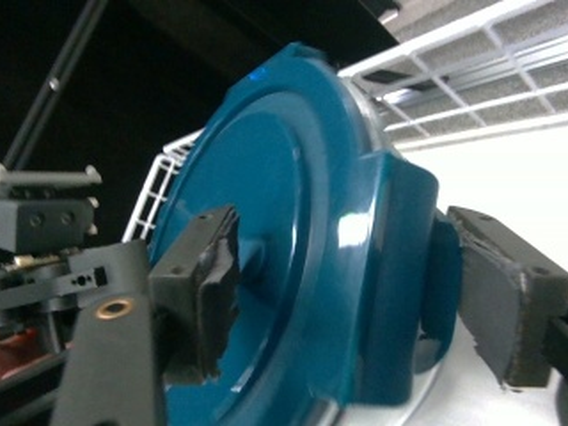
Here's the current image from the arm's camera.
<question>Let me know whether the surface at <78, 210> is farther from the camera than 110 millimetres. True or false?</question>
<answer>True.</answer>
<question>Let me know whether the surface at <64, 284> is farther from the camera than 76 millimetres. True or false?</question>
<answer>True.</answer>
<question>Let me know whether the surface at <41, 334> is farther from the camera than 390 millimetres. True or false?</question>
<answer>False.</answer>
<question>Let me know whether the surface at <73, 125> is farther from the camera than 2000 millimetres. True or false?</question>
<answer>False.</answer>
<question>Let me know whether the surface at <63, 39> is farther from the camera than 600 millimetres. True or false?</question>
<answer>True.</answer>
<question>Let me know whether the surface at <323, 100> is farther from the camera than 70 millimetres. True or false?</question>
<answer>True.</answer>
